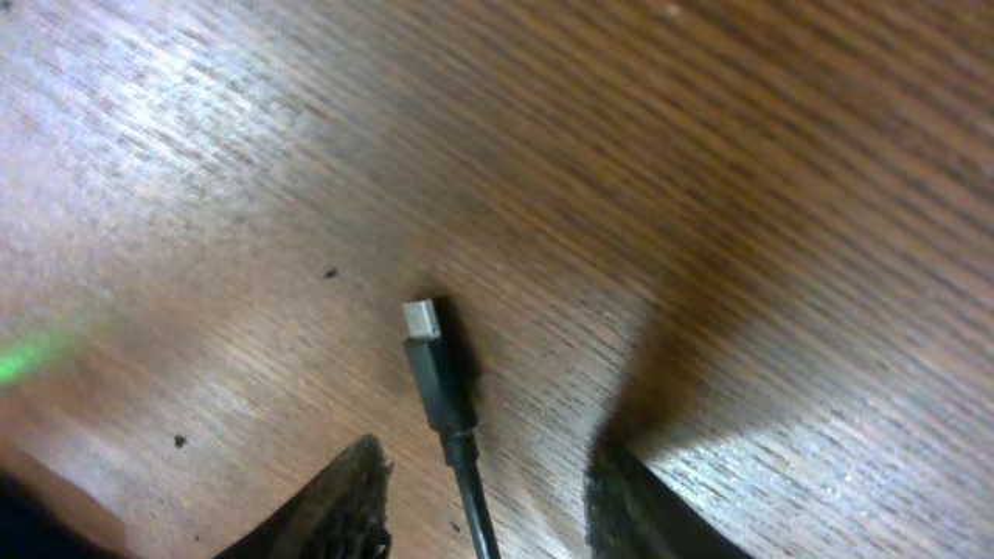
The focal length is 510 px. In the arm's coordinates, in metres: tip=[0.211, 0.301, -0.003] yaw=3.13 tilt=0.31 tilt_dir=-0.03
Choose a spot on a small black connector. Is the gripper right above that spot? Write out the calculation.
Small black connector: pixel (440, 379)
Spot straight below the gripper: (502, 439)
Error right in the picture ≈ -0.009 m
Error up in the picture ≈ 0.017 m
Picture right, in the arm's axes = (cos(yaw), sin(yaw)) = (cos(3.13), sin(3.13)) = (-1.000, 0.012)
Picture up, in the arm's axes = (-sin(yaw), cos(yaw)) = (-0.012, -1.000)
Move = error right × picture right + error up × picture up = -0.009 × (-1.000, 0.012) + 0.017 × (-0.012, -1.000) = (0.009, -0.017) m
Goal = tip + move = (0.211, 0.301) + (0.009, -0.017) = (0.220, 0.284) m
Distance to move = √(0.009² + (-0.017)²) = 0.019 m
Lined up (within 0.02 m)? 0.019 < 0.02, so yes
